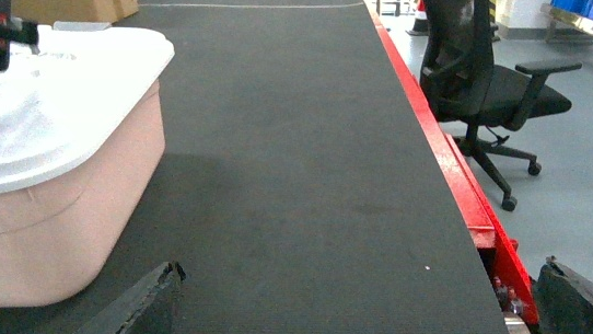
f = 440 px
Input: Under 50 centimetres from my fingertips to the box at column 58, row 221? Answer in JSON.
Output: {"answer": true}
